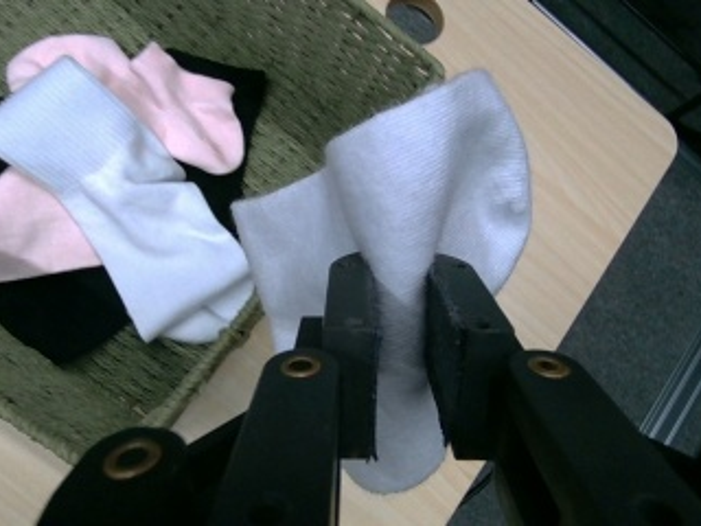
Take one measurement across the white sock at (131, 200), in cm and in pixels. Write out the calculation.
Physical span ≈ 7.1 cm
Opposite edges: (87, 238), (175, 164)
Span in the image = √((175 − 87)² + (238 − 164)²) = 115 px
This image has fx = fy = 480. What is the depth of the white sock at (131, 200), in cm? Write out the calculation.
Depth = focal length × physical span ÷ span in the image = 480 × 7.1 ÷ 115 = 29.6 cm
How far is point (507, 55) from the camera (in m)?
0.398
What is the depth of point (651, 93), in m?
1.182
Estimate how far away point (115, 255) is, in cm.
29.9
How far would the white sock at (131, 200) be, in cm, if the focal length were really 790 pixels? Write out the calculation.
Depth = focal length × physical span ÷ span in the image = 790 × 7.1 ÷ 115 = 48.8 cm
